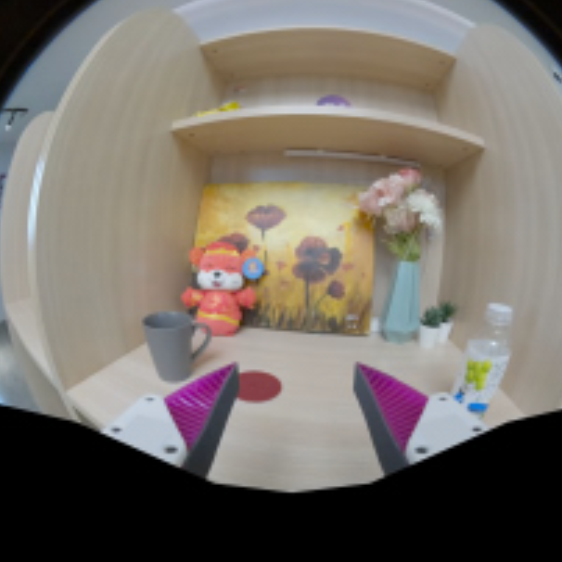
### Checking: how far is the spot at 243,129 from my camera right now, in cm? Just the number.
49.0

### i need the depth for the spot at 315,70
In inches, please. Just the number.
22.1

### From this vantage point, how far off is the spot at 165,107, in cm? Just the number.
40.5

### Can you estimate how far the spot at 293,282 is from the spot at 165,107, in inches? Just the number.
21.7

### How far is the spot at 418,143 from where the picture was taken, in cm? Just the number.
44.2

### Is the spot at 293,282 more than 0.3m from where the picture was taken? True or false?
True.

